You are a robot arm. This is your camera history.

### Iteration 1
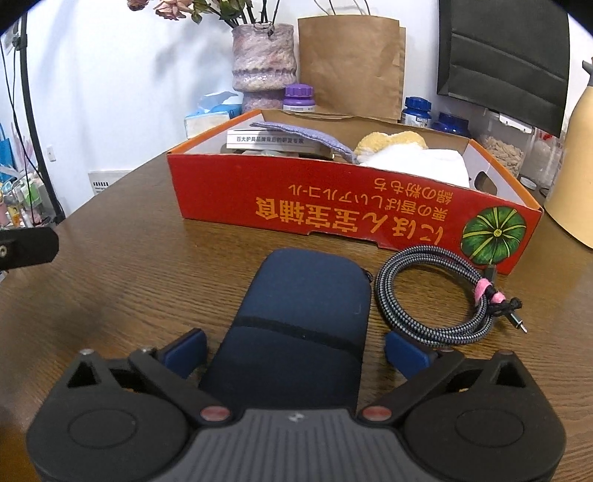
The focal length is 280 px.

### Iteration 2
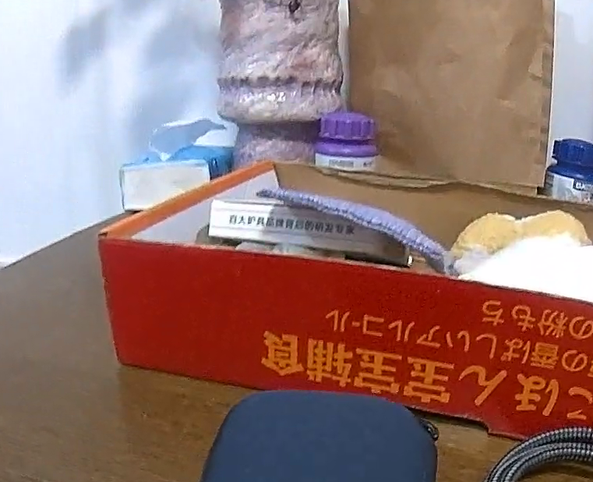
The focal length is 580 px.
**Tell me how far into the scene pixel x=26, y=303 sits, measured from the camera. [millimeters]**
382

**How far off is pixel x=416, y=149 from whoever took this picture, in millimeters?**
582

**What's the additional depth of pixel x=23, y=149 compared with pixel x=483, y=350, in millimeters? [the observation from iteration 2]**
666

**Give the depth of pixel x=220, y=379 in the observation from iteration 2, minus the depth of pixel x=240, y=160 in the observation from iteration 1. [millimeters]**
74

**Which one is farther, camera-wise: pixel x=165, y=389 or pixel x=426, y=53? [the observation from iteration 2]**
pixel x=426, y=53

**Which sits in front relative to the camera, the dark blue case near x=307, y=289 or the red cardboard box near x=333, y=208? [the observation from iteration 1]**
dark blue case

